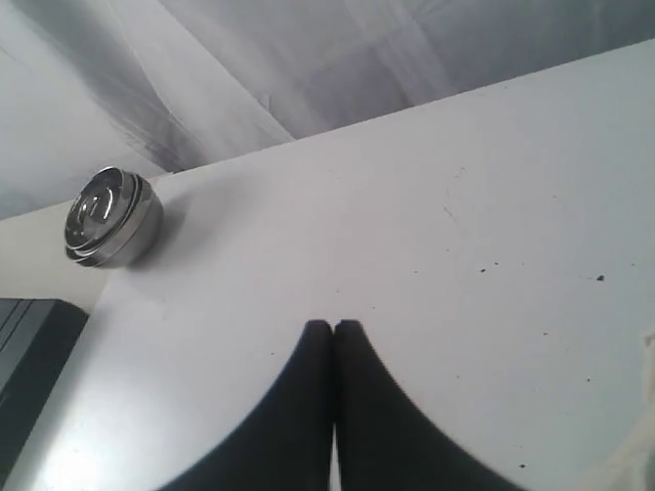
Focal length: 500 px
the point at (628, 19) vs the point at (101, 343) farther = point at (101, 343)
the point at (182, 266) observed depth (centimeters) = 63.9
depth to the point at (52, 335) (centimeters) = 62.4
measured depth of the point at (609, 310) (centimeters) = 33.2
